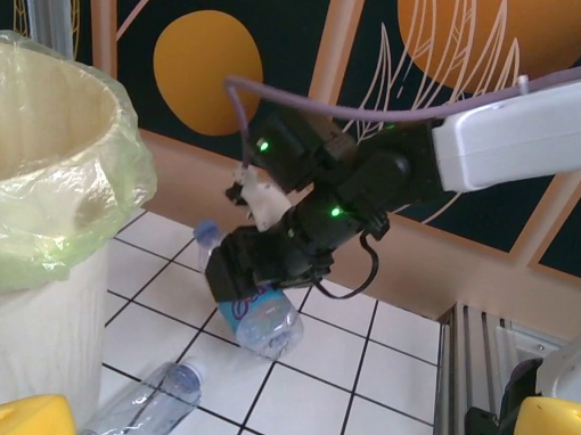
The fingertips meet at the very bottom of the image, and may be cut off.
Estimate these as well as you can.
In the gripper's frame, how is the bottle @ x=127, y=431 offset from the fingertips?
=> 15.9 centimeters to the left / 27.4 centimeters down / 24.2 centimeters forward
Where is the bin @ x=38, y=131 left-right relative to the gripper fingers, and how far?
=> 22.1 centimeters to the left
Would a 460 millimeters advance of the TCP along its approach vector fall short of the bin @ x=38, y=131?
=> no
